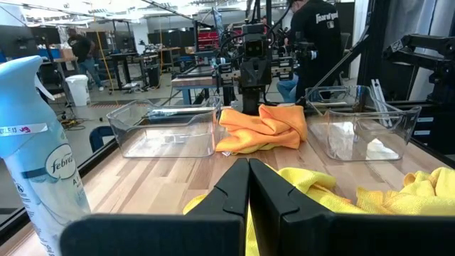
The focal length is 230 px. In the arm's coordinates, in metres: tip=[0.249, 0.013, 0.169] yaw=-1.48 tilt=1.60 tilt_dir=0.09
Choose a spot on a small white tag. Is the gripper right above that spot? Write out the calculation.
Small white tag: pixel (23, 128)
Where the gripper would land: below the image
Offset right in the image ≈ -0.217 m
Offset up in the image ≈ 0.117 m
Image right, in the arm's axes = (cos(yaw), sin(yaw)) = (cos(-1.48), sin(-1.48)) = (0.091, -0.996)
Image up, in the arm's axes = (-sin(yaw), cos(yaw)) = (0.996, 0.091)
Move = offset right × image right + offset up × image up = -0.217 × (0.091, -0.996) + 0.117 × (0.996, 0.091) = (0.097, 0.227) m
Target = tip + move = (0.249, 0.013) + (0.097, 0.227) = (0.346, 0.240) m
Distance to move = √(0.097² + 0.227²) = 0.247 m
Lined up (within 0.02 m)? 0.247 ≥ 0.02, so no
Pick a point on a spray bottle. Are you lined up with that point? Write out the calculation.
Spray bottle: pixel (35, 148)
Where the gripper would land: below the image
Offset right in the image ≈ -0.214 m
Offset up in the image ≈ 0.120 m
Image right, in the arm's axes = (cos(yaw), sin(yaw)) = (cos(-1.48), sin(-1.48)) = (0.091, -0.996)
Image up, in the arm's axes = (-sin(yaw), cos(yaw)) = (0.996, 0.091)
Move = offset right × image right + offset up × image up = -0.214 × (0.091, -0.996) + 0.120 × (0.996, 0.091) = (0.100, 0.224) m
Target = tip + move = (0.249, 0.013) + (0.100, 0.224) = (0.349, 0.237) m
Distance to move = √(0.100² + 0.224²) = 0.245 m
Lined up (within 0.02 m)? 0.245 ≥ 0.02, so no
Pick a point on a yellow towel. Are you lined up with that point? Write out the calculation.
Yellow towel: pixel (425, 198)
Where the gripper would land: below the image
Offset right in the image ≈ 0.213 m
Offset up in the image ≈ 0.133 m
Image right, in the arm's axes = (cos(yaw), sin(yaw)) = (cos(-1.48), sin(-1.48)) = (0.091, -0.996)
Image up, in the arm's axes = (-sin(yaw), cos(yaw)) = (0.996, 0.091)
Move = offset right × image right + offset up × image up = 0.213 × (0.091, -0.996) + 0.133 × (0.996, 0.091) = (0.152, -0.200) m
Target = tip + move = (0.249, 0.013) + (0.152, -0.200) = (0.401, -0.187) m
Distance to move = √(0.152² + (-0.200)²) = 0.251 m
Lined up (within 0.02 m)? 0.251 ≥ 0.02, so no
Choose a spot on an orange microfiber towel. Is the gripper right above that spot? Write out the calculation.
Orange microfiber towel: pixel (267, 131)
Where the gripper would land: below the image
Offset right in the image ≈ 0.067 m
Offset up in the image ≈ 0.401 m
Image right, in the arm's axes = (cos(yaw), sin(yaw)) = (cos(-1.48), sin(-1.48)) = (0.091, -0.996)
Image up, in the arm's axes = (-sin(yaw), cos(yaw)) = (0.996, 0.091)
Move = offset right × image right + offset up × image up = 0.067 × (0.091, -0.996) + 0.401 × (0.996, 0.091) = (0.405, -0.030) m
Target = tip + move = (0.249, 0.013) + (0.405, -0.030) = (0.654, -0.017) m
Distance to move = √(0.405² + (-0.030)²) = 0.406 m
Lined up (within 0.02 m)? 0.406 ≥ 0.02, so no
